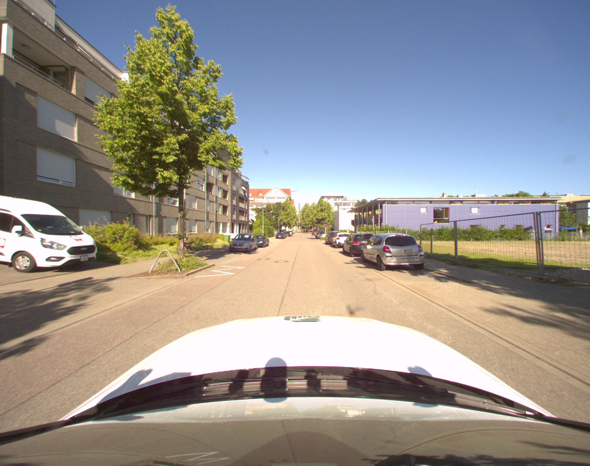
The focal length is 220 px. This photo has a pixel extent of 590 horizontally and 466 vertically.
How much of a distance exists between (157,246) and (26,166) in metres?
7.60

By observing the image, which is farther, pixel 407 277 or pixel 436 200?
pixel 436 200

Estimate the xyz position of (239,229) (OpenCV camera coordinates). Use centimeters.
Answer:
(-1296, -37, 4764)

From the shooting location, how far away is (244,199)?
52.3m

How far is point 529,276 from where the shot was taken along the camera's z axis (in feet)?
22.5

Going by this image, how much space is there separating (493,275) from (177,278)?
10740 millimetres

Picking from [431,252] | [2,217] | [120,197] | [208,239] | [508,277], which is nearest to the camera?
[508,277]

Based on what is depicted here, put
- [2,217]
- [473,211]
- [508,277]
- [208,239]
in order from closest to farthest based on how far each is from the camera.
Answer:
[508,277]
[2,217]
[208,239]
[473,211]

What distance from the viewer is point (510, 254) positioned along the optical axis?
12.6m

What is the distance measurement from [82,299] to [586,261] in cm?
1833

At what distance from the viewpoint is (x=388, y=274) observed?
8.12 metres

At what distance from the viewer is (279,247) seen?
891 inches

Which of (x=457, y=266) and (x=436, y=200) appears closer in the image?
(x=457, y=266)

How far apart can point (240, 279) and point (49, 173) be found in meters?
14.1

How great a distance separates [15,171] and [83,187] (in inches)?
134

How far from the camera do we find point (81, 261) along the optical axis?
849 centimetres

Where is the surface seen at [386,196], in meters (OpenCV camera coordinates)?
(15.48, -6.15, 39.09)

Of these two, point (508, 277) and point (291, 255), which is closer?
point (508, 277)

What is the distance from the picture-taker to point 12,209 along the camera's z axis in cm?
747

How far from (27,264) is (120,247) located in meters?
5.30

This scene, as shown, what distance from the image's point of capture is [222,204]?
3918cm

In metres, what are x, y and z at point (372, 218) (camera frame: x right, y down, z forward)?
(14.28, -2.57, 42.68)

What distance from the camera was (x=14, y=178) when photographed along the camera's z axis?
35.9 ft
